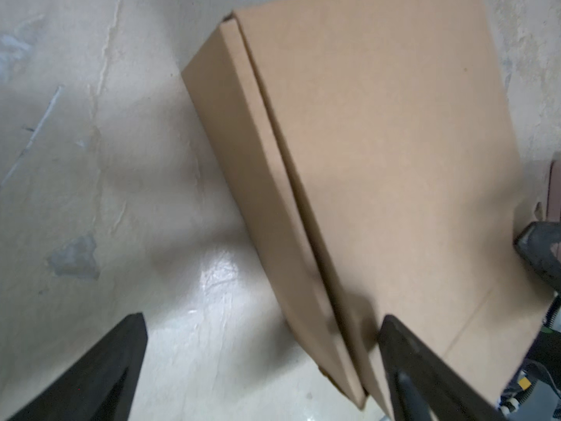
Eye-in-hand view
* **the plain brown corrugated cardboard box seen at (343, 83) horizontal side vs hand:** Right
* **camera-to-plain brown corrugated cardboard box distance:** 4 in
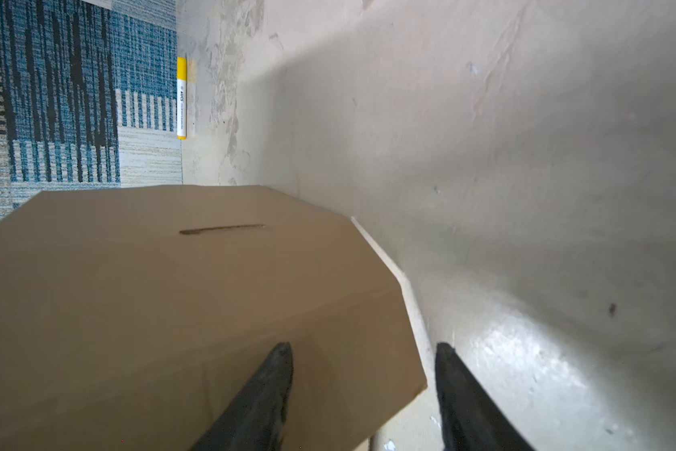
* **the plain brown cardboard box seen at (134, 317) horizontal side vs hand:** Left
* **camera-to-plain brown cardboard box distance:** 3 in
